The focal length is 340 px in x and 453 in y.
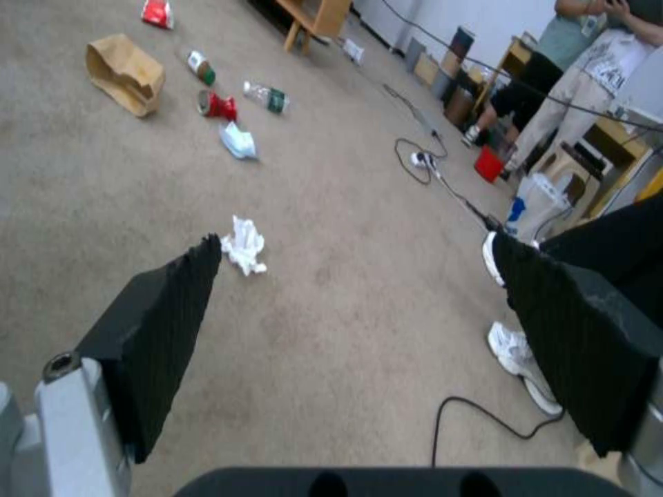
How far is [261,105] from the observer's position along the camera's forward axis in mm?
1270

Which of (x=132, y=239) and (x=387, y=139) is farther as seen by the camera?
(x=387, y=139)

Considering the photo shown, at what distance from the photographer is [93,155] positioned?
69.3cm

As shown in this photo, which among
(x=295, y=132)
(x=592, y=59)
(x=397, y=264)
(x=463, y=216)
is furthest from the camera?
(x=592, y=59)

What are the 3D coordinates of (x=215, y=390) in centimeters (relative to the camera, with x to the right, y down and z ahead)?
(-18.7, 17.2, 53.7)

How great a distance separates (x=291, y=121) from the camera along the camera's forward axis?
133.1cm

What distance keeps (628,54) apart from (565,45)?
1.394ft

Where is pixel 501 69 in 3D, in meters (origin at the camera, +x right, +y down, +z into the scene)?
(1.649, -1.311, 3.274)

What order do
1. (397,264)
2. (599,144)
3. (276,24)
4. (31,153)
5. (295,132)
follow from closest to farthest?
(31,153) < (397,264) < (295,132) < (276,24) < (599,144)

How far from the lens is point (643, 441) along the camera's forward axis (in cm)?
7.5

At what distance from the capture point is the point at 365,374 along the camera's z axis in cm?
72.2

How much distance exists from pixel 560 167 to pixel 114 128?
2.55 meters

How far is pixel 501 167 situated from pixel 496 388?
1.94m

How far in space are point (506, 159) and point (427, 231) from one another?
1.57 metres

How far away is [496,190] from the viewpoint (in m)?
2.53

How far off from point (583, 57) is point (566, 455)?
8.547 ft

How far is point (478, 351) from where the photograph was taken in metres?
1.02

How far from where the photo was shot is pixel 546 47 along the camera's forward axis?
9.148 feet

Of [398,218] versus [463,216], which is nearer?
[398,218]

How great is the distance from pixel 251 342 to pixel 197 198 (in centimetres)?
31.7

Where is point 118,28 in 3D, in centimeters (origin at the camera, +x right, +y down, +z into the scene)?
(-67.9, -52.1, 105.8)

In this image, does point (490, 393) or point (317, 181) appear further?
point (317, 181)

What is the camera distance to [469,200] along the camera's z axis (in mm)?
2008
